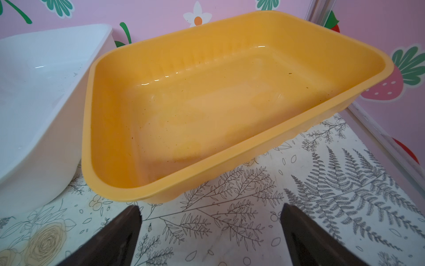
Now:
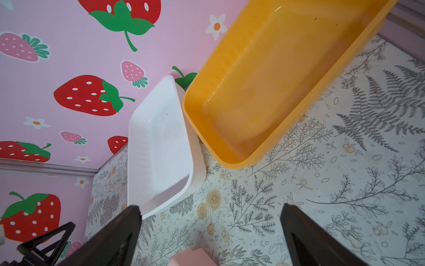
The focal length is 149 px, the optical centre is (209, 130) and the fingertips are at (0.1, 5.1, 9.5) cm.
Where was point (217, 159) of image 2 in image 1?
[87, 167]
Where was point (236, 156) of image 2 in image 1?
[133, 176]
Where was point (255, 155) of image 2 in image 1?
[162, 186]
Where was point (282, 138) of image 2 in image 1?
[217, 179]
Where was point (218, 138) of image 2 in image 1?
[123, 138]
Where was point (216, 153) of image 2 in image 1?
[91, 157]
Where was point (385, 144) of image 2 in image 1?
[340, 242]
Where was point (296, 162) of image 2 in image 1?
[222, 225]
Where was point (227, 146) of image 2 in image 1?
[131, 154]
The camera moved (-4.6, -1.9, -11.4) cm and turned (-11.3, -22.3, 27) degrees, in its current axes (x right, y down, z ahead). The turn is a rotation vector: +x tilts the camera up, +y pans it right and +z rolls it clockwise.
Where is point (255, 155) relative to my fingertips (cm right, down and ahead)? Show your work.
Same point in image 1: (162, 186)
Lens distortion: small, but non-square pixels can throw off triangulation
Depth ≈ 22.6 cm
Right of the camera ≈ 7.0 cm
Down from the camera ≈ 3.5 cm
Offset = (right, down, depth) − fingertips = (7.0, 3.5, 22.6) − (0.1, 5.1, 9.5) = (6.9, -1.6, 13.1) cm
Between the fingers? no
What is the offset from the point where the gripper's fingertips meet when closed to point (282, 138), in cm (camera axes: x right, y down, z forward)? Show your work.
Same point in image 1: (217, 179)
Lens distortion: small, but non-square pixels can throw off triangulation
Depth ≈ 27.9 cm
Right of the camera = (x − centre x) × depth ÷ focal length = (282 − 209) × 27.9 ÷ 149 = 13.7 cm
Down from the camera = (y − centre y) × depth ÷ focal length = (138 − 130) × 27.9 ÷ 149 = 1.5 cm
Offset = (right, down, depth) − fingertips = (13.7, 1.5, 27.9) − (0.1, 5.1, 9.5) = (13.6, -3.6, 18.4) cm
Between the fingers? no
